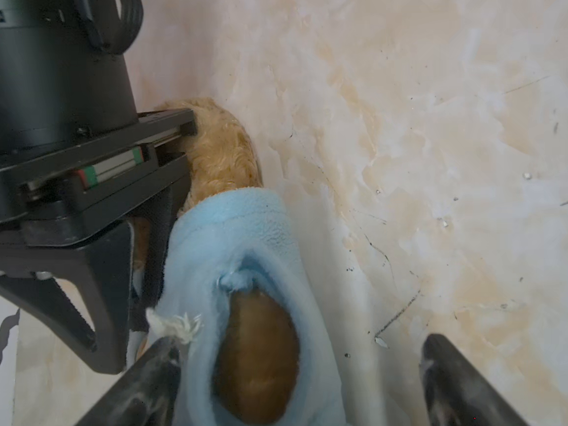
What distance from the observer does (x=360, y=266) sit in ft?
0.601

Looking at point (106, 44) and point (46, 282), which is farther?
point (46, 282)

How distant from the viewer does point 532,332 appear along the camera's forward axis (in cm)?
14.0

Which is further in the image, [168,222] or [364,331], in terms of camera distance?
[364,331]

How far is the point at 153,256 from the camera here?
0.547 feet

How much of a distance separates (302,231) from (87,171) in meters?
0.124

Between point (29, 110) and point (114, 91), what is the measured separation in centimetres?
2.9

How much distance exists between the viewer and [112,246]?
124mm

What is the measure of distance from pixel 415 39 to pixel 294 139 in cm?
8.9

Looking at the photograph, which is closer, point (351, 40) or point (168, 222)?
point (168, 222)

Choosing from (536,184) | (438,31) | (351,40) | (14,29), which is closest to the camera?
(14,29)

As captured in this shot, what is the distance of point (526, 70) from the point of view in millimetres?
139

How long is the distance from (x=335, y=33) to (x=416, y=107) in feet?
0.235

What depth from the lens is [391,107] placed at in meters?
0.174

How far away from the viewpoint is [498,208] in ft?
0.479

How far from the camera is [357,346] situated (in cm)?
18.4

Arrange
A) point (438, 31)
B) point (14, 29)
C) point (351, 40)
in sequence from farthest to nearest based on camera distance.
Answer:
point (351, 40) → point (438, 31) → point (14, 29)

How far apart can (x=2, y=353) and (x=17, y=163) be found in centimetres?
50.2

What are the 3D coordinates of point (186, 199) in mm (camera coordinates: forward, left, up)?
(169, 49, 7)

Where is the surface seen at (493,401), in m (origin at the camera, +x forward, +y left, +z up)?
(0.069, -0.042, -0.035)

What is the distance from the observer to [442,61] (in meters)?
0.159

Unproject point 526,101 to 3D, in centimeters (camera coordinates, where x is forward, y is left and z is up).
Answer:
(13.9, -10.9, 4.7)
